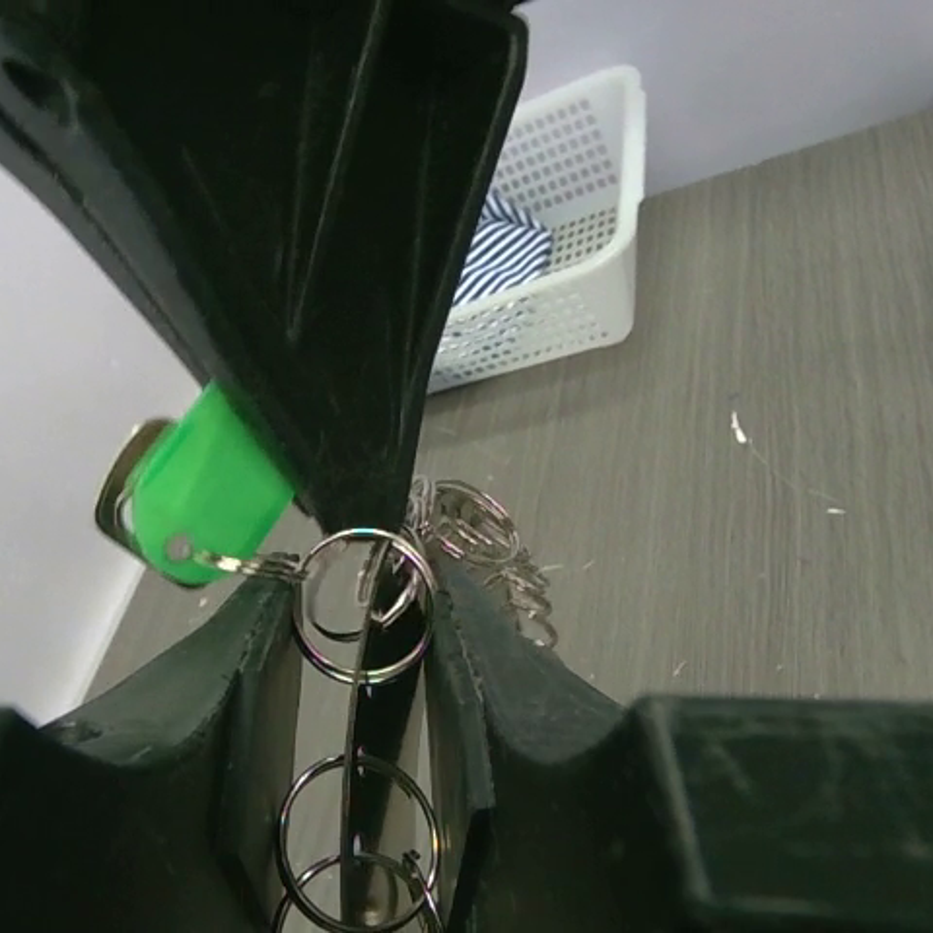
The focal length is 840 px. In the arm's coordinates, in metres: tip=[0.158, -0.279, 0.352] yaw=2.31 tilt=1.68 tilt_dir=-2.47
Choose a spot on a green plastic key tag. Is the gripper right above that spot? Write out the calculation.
Green plastic key tag: at (199, 494)
Spot straight below the gripper: (358, 572)
Gap right in the image ≈ -0.004 m
Gap up in the image ≈ -0.010 m, after correcting for the viewing angle (in raw pixels, the point is above the landing spot)
Image right, in the arm's axes = (cos(yaw), sin(yaw)) = (cos(2.31), sin(2.31)) = (-0.674, 0.739)
Image up, in the arm's axes = (-sin(yaw), cos(yaw)) = (-0.739, -0.674)
Move = gap right × image right + gap up × image up = -0.004 × (-0.674, 0.739) + (-0.010) × (-0.739, -0.674) = (0.010, 0.004) m
New position = tip + move = (0.158, -0.279) + (0.010, 0.004) = (0.168, -0.275) m
Distance to move = √(0.010² + 0.004²) = 0.011 m
Lined up (within 0.02 m)? 0.011 < 0.02, so yes
